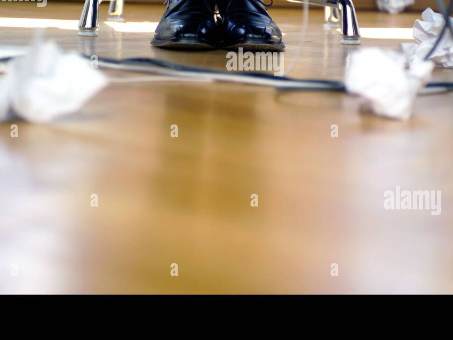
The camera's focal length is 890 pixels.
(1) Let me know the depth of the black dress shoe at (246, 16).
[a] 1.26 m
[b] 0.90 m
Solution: [a] 1.26 m
